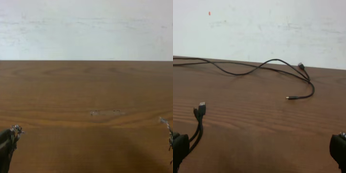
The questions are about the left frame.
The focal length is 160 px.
How much greater is the camera distance to the spot at (101, 106) than to the spot at (86, 132)?
68 mm.
Which one is farther, camera-wise: the spot at (36, 159) or the spot at (48, 34)?
The spot at (48, 34).
How far off is the spot at (67, 76) from whoever took this picture?
508 mm.
